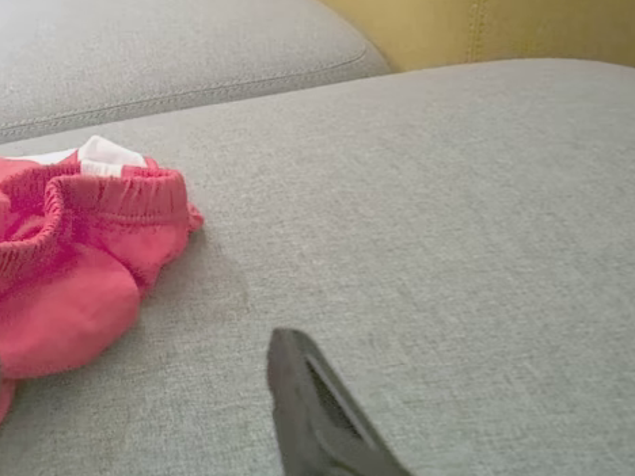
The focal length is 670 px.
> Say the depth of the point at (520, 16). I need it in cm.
~64.7 cm
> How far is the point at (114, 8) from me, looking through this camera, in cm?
~77.7 cm
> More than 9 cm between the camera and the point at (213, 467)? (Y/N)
Y
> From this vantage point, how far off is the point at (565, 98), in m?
~0.444 m
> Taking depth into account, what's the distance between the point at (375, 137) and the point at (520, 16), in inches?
~12.3 in
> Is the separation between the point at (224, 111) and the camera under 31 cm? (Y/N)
N
